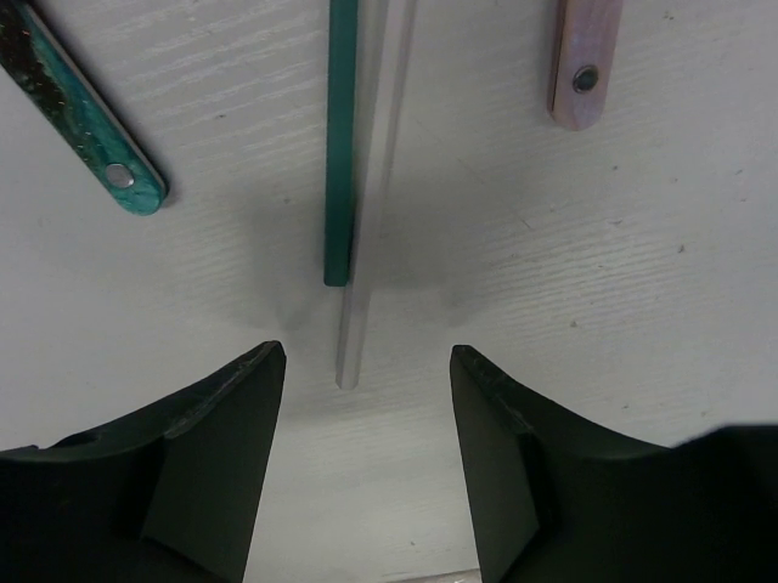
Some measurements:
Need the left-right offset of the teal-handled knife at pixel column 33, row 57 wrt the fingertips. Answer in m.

Left by 0.067 m.

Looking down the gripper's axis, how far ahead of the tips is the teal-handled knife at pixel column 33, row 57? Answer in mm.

18 mm.

